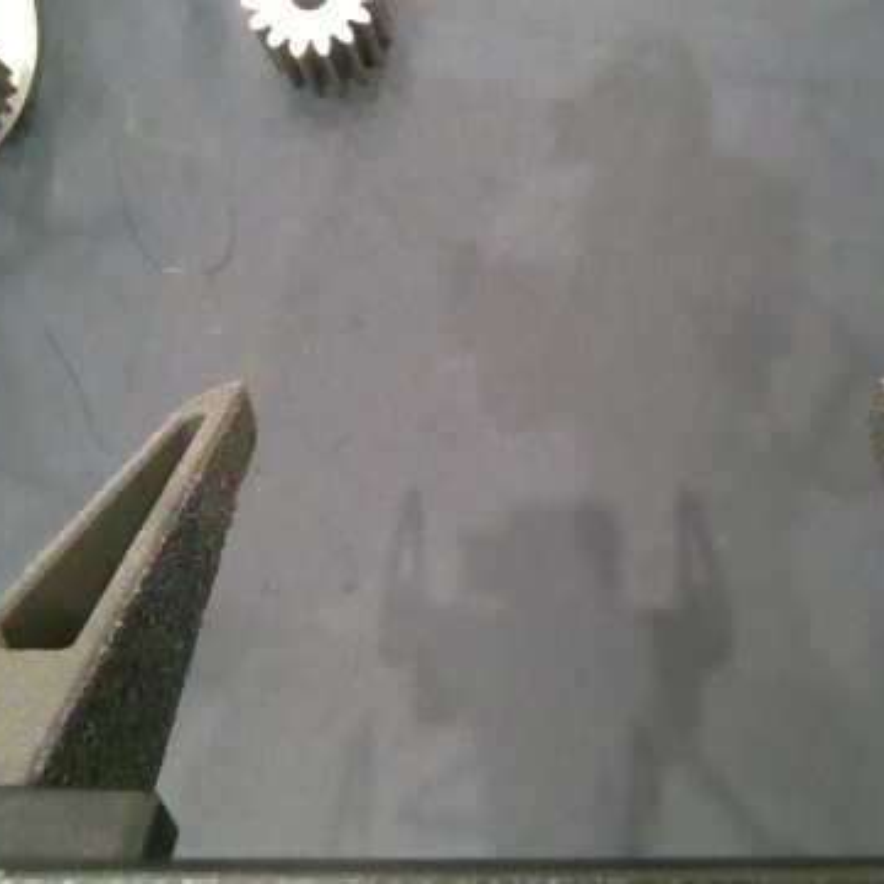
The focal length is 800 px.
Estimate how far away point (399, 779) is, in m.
0.307
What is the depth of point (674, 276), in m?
0.312
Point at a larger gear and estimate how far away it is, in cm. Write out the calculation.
Position in the image: (325, 40)
Opposite edges: (263, 46), (386, 46)
Size in pixels = 386 - 263 = 123 px
Physical size ≈ 4.6 cm
Distance = focal length × physical size / size in pixels = 800 × 4.6 / 123 = 29.9 cm
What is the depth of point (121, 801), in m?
0.064
